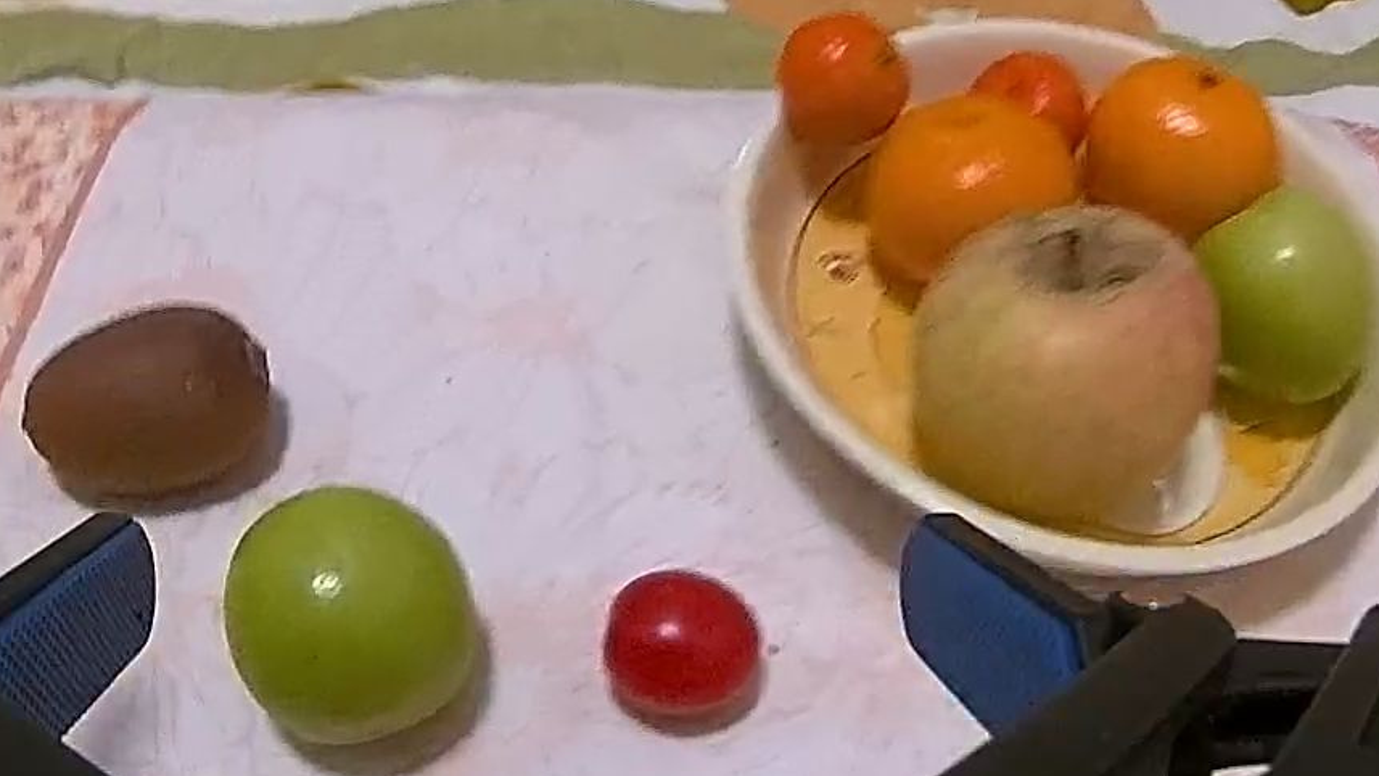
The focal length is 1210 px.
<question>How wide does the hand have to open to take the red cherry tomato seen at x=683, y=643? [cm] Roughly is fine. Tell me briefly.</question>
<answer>3 centimeters, roughly.</answer>
